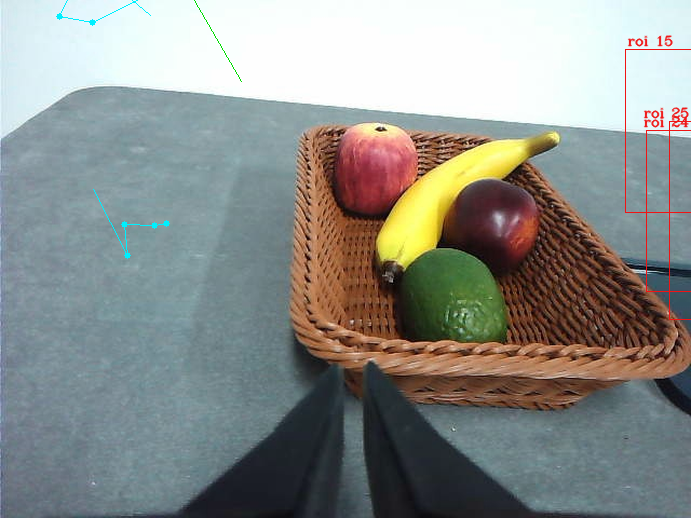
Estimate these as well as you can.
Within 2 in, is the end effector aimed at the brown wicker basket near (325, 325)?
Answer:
yes
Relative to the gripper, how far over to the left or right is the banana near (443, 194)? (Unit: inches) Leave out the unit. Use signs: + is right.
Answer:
2.6
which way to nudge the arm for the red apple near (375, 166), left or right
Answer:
right
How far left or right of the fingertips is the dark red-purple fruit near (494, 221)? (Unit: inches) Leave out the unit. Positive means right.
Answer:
3.6
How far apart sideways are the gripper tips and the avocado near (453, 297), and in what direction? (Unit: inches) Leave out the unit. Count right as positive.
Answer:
2.0
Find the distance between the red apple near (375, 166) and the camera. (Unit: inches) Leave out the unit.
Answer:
14.9
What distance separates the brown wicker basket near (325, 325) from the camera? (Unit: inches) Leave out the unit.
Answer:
8.5
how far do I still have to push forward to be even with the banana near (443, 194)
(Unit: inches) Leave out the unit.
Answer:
10.2
